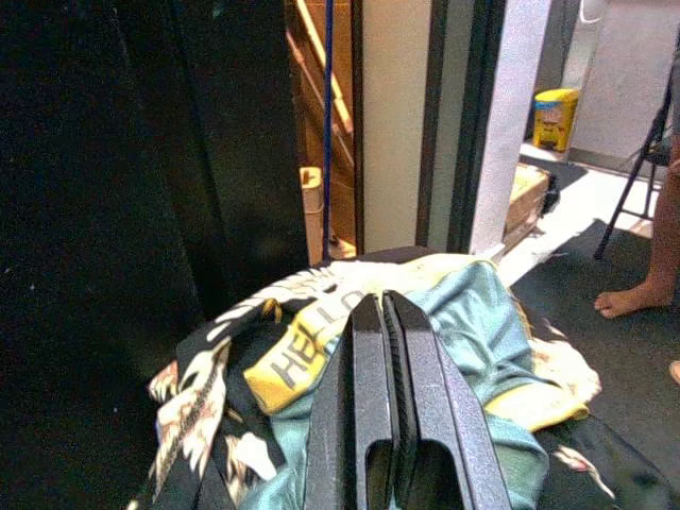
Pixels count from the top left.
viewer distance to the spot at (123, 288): 13 inches
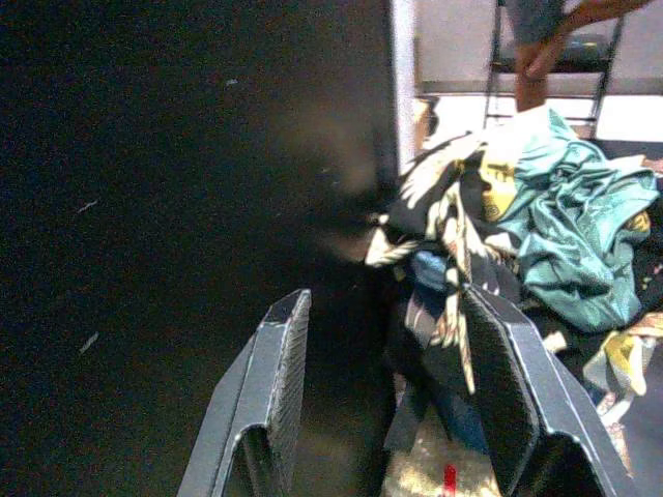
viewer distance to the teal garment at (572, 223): 15 inches
